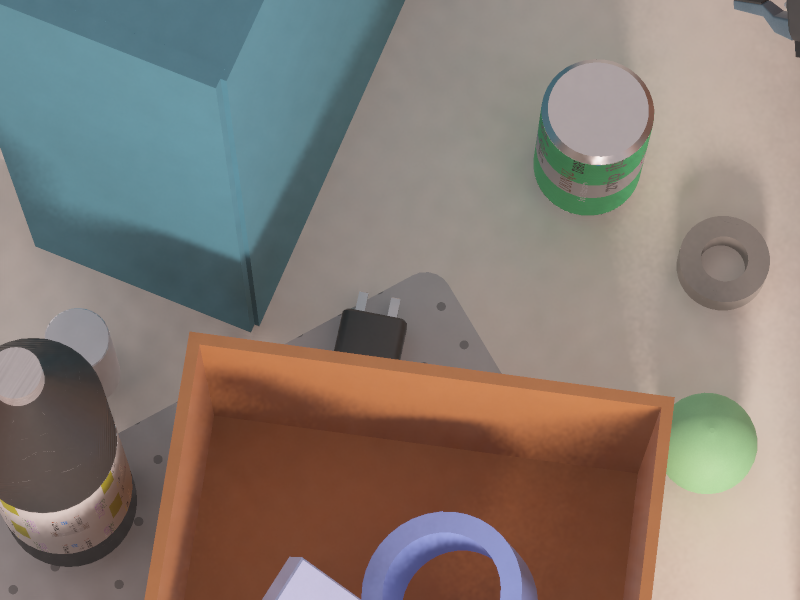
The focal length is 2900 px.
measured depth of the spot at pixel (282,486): 1.92 metres.
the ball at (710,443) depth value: 1.87 metres.
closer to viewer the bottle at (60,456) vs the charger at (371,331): The bottle.
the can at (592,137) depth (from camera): 1.89 metres.
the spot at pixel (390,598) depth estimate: 1.83 metres.
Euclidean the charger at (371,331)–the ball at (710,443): 0.24 metres.
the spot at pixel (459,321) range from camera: 1.96 metres.
